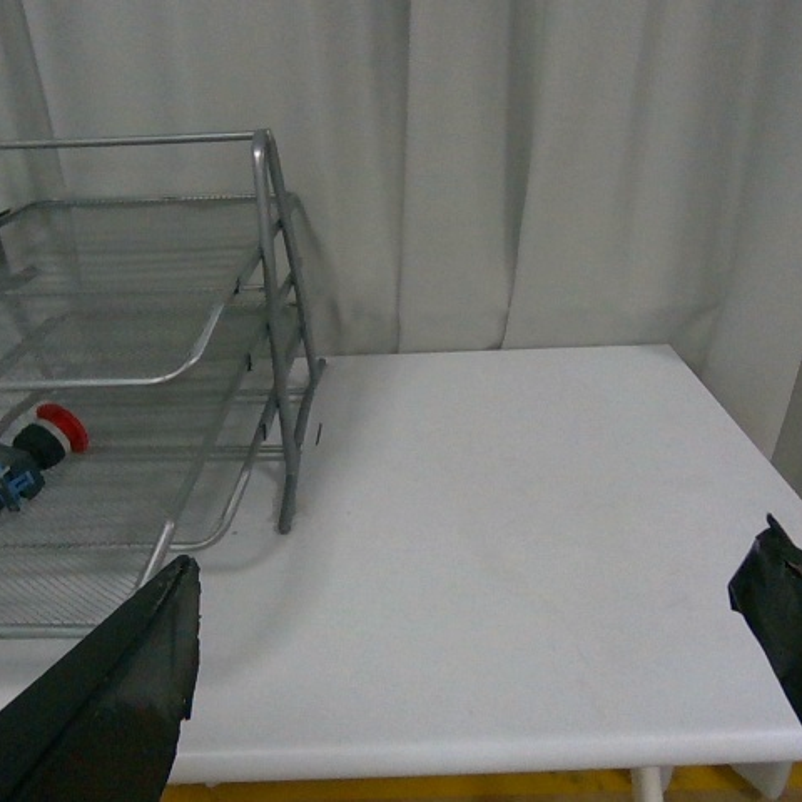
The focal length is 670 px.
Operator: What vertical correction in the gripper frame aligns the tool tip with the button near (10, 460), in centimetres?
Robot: down: 15.0cm
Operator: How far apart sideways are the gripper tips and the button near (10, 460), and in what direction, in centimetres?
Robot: left: 23.2cm
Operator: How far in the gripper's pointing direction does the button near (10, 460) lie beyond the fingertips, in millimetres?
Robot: ~244mm
